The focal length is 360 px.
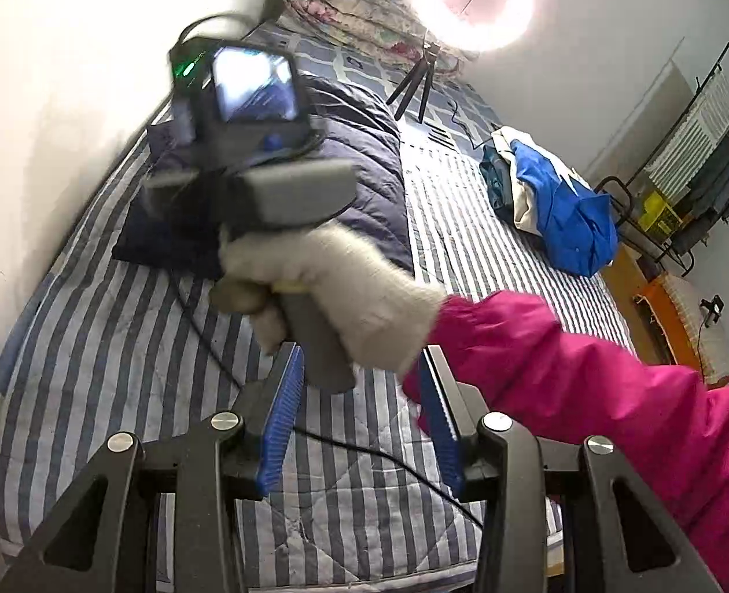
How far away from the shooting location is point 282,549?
0.727 feet

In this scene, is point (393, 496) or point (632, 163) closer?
point (393, 496)

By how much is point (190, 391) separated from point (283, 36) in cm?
112.1

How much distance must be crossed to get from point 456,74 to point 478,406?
146.9 cm

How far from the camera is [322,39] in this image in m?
1.003

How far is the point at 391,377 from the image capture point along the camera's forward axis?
1.153ft

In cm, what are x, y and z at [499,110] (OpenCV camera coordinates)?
(79.8, -106.5, 176.6)

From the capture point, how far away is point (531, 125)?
1854 mm

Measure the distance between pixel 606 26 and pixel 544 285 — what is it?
199.2cm

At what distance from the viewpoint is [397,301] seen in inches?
8.69

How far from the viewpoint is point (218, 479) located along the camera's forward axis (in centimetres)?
6.9

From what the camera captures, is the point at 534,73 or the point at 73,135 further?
the point at 534,73

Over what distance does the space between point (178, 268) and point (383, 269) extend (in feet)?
0.693

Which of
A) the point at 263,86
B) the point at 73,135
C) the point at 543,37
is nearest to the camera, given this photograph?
the point at 263,86

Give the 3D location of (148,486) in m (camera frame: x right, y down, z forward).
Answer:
(-0.055, 0.051, 0.070)

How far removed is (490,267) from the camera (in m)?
0.530

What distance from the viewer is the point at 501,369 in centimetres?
19.9

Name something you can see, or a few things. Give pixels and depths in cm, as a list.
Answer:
- striped bed (137, 338): 26.7 cm
